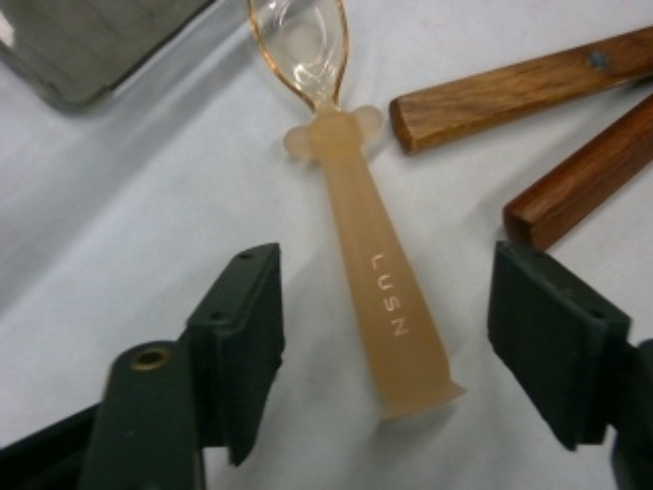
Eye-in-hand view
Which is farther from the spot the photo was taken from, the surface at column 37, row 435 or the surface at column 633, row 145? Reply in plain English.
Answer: My answer is the surface at column 633, row 145.
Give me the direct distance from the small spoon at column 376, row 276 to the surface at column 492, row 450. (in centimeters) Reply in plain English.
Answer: Best guess: 5.2cm.
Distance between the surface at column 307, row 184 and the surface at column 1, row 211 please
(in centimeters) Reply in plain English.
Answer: The distance is about 8.4cm.
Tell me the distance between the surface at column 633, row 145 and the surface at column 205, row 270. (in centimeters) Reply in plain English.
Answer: Roughly 11.9cm in a straight line.
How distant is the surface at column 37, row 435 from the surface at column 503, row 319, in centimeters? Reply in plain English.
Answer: Around 8.0cm.
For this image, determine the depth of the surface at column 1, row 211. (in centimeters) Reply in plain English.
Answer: Roughly 12.6cm from the viewpoint.
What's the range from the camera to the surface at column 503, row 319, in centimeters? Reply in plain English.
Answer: The depth is 8.8cm.
